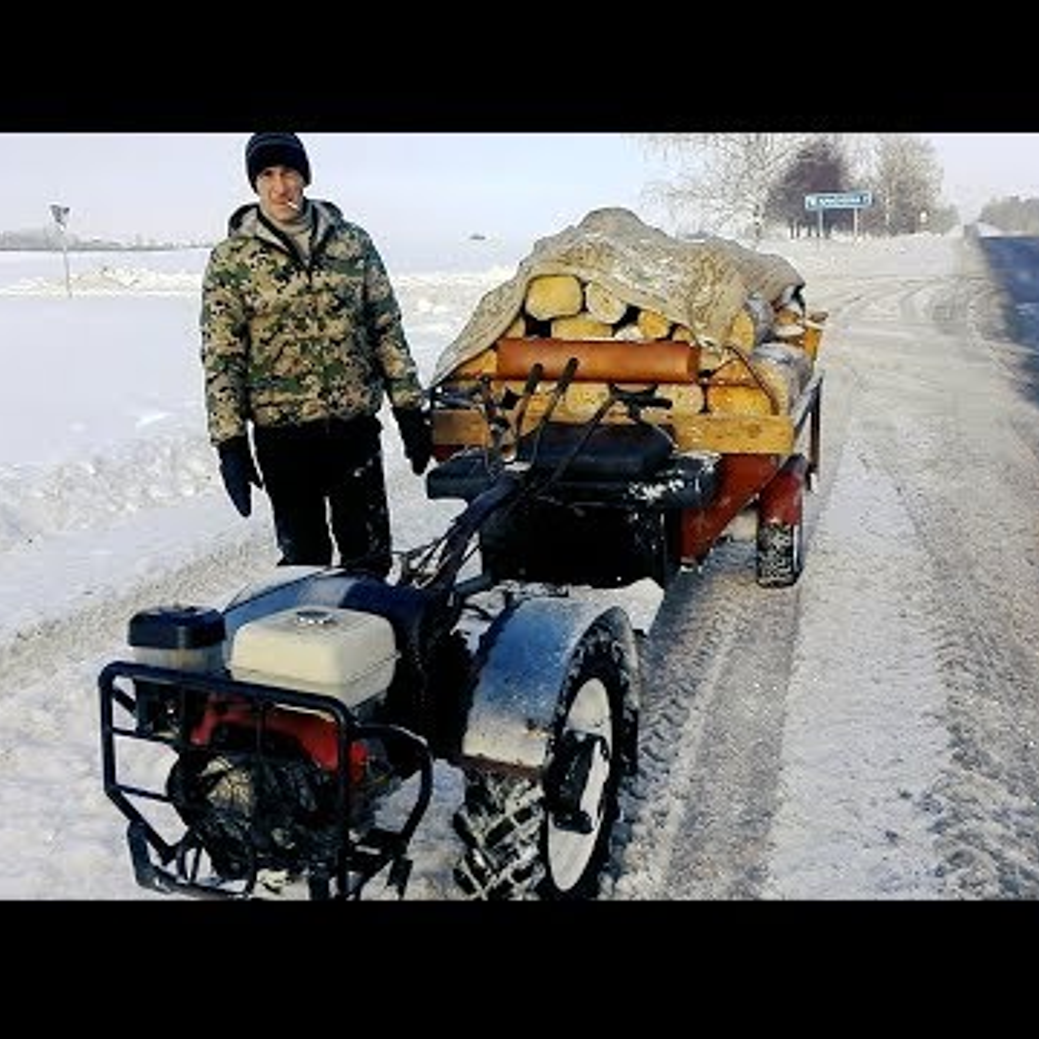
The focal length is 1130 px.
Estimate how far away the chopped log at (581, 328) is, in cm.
528.1
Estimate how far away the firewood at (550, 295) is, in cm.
525.8
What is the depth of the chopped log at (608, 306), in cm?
518.8
